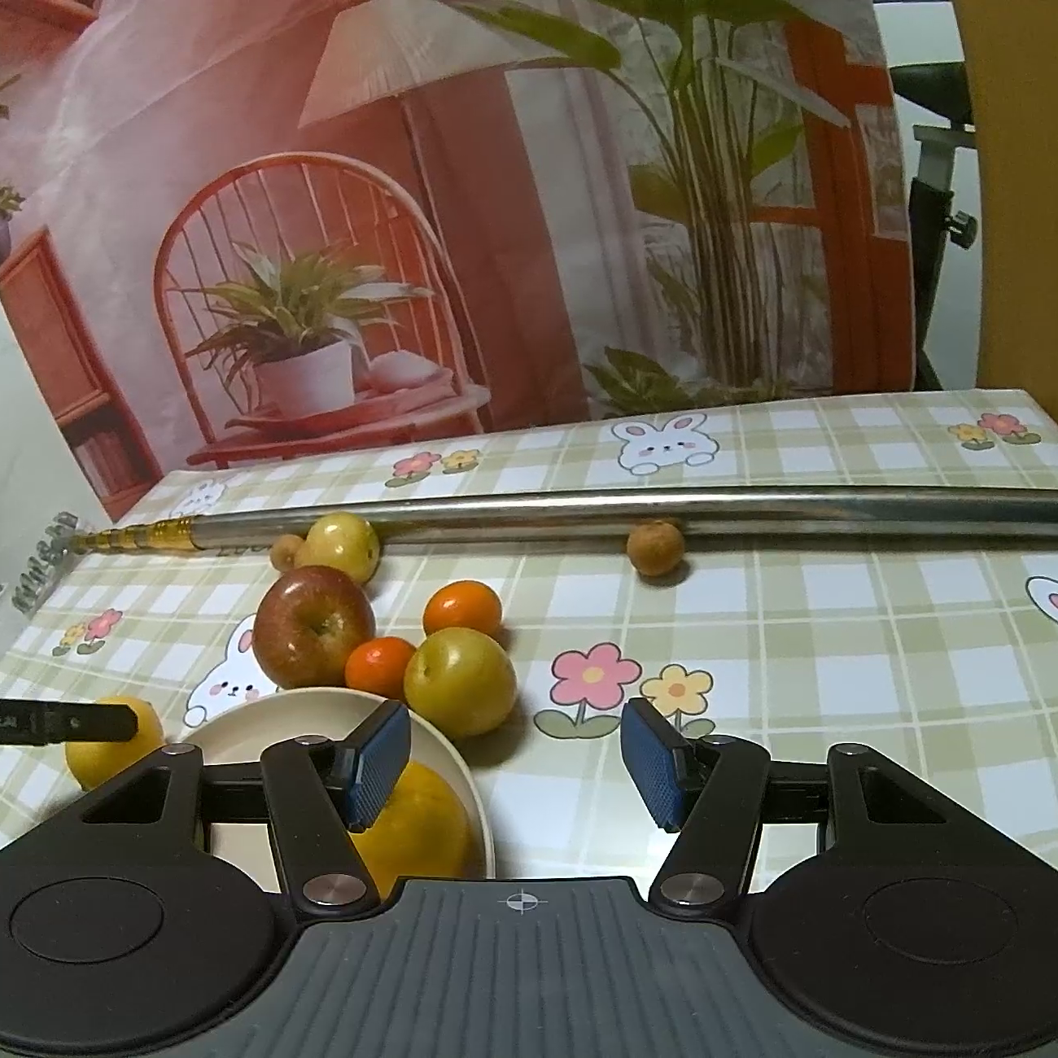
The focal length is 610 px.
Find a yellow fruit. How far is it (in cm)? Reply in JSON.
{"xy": [93, 762], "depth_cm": 24.9}
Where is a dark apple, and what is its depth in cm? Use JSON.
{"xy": [314, 615], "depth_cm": 28.7}
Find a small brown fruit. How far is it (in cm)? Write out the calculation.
Location: (653, 548)
Edges: (643, 522), (668, 573)
Size in the image = √((668 - 643)² + (573 - 522)²) = 57 px
Real size ≈ 2.9 cm
Depth = focal length · real size / size in the image = 610 · 2.9 / 57 = 31.0 cm
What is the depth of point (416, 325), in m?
0.659
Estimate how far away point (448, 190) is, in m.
0.547
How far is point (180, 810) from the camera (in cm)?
6.7
